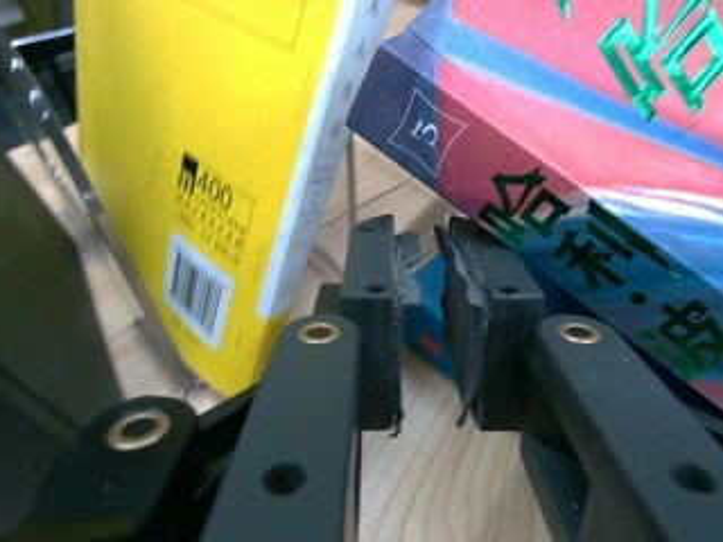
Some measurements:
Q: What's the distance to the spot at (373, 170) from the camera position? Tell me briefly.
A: Maybe 292 millimetres.
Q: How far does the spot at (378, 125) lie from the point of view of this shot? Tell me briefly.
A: 124 millimetres or so.
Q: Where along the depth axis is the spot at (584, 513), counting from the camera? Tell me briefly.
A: Somewhere near 65 millimetres.
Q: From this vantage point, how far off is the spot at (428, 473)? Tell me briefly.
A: Somewhere near 167 millimetres.
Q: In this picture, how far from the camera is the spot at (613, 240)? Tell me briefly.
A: Estimated at 93 millimetres.
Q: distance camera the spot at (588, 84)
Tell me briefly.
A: That's 100 millimetres.
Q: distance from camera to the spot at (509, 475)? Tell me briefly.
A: About 165 millimetres from the camera.
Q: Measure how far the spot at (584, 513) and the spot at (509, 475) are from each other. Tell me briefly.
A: ~108 millimetres
